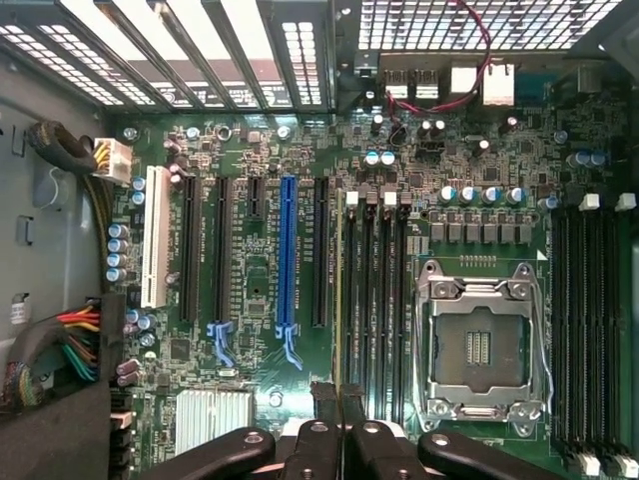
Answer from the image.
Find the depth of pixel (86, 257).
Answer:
Approximately 23.7 centimeters.
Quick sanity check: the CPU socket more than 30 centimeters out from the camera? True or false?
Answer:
False.
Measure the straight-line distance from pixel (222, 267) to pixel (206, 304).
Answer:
Approximately 2.7 centimeters.
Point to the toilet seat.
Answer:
No toilet seat visible.
